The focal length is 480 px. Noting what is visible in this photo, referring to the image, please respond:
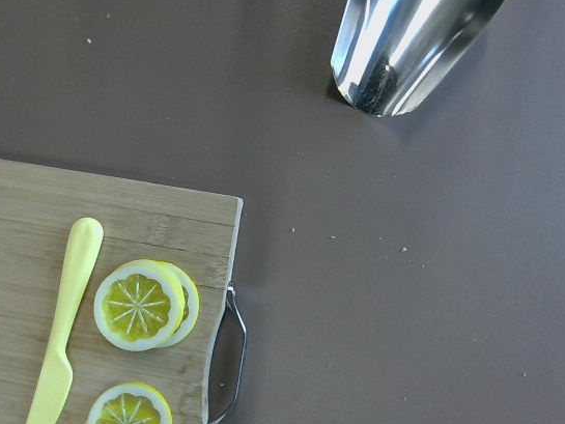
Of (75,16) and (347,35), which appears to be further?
(75,16)

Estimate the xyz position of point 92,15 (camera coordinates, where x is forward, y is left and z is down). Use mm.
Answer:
(360, 142, -148)

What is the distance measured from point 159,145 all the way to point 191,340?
14.3cm

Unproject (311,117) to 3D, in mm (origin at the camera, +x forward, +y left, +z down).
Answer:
(351, -21, -69)

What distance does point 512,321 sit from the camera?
0.341 m

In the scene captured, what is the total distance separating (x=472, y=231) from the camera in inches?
13.54

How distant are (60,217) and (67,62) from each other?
0.117 m

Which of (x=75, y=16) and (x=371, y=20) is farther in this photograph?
(x=75, y=16)

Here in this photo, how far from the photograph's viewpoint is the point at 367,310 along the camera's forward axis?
0.346 metres

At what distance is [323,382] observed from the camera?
347mm

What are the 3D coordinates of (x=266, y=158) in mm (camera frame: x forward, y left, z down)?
(352, 11, -40)

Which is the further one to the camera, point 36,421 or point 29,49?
point 29,49

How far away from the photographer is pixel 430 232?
0.345 m

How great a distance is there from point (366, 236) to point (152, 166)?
16.5cm

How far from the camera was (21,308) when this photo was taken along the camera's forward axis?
0.340 meters

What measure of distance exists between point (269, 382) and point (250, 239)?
10.4 cm

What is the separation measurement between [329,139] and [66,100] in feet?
0.648

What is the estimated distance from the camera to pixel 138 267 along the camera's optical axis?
1.064ft

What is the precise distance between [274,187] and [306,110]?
0.061m

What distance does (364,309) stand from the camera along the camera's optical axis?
347 millimetres

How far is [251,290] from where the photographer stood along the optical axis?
0.350 m
